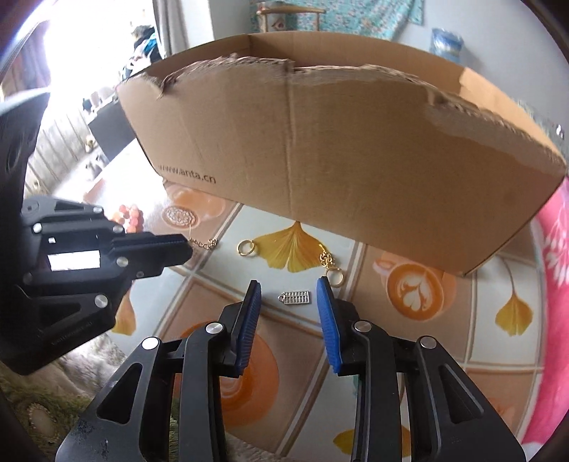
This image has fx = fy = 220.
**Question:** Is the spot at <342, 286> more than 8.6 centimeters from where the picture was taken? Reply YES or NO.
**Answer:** YES

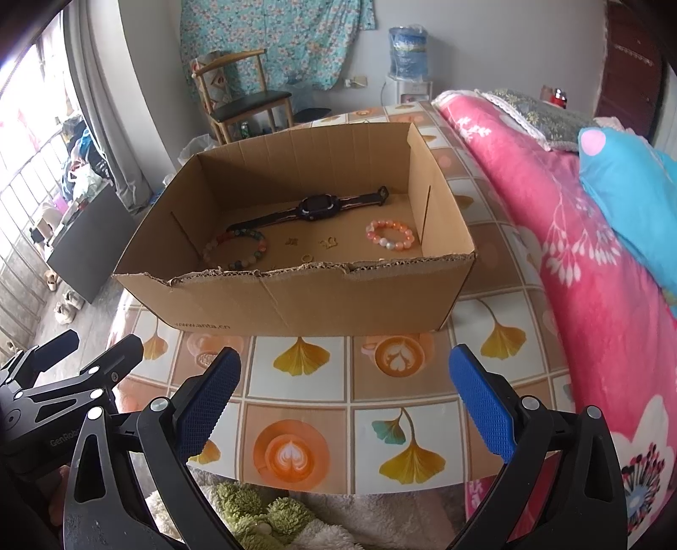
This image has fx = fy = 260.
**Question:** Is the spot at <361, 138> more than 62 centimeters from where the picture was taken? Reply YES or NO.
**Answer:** NO

